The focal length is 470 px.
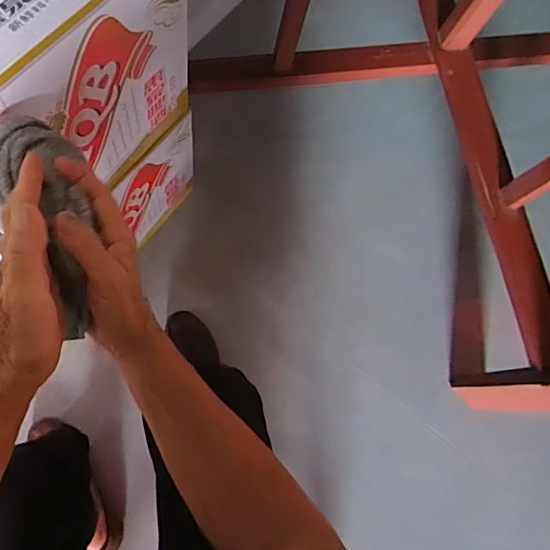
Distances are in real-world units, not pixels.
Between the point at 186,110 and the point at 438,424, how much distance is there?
27.02 inches

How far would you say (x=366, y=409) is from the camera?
0.907 m

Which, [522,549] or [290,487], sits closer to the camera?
[290,487]

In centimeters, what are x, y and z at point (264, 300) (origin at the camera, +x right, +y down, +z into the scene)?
(-2.7, 4.3, 94.2)

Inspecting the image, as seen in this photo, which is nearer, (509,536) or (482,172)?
(482,172)

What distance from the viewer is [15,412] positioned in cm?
28.7

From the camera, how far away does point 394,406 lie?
3.010 ft

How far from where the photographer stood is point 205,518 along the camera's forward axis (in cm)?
37.8

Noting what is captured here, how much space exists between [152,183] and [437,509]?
70.9 centimetres

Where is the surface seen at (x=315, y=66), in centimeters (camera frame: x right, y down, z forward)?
(7.8, -41.8, 91.0)

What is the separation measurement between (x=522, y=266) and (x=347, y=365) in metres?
0.326

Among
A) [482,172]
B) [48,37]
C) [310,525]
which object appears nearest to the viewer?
[48,37]

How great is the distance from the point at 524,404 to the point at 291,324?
14.39 inches

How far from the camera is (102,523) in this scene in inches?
28.55

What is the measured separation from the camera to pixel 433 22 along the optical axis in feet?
2.716

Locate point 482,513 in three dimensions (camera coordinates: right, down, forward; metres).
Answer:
(0.323, 0.374, 0.902)

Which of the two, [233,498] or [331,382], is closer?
[233,498]

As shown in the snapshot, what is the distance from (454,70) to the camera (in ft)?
2.637

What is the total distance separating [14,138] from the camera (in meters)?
0.329

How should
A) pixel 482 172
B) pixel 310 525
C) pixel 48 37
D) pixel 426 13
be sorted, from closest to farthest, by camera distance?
pixel 48 37 < pixel 310 525 < pixel 482 172 < pixel 426 13

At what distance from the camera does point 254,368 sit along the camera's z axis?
0.960 m

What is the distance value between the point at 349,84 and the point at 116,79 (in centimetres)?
65.7

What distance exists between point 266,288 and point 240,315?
0.084m
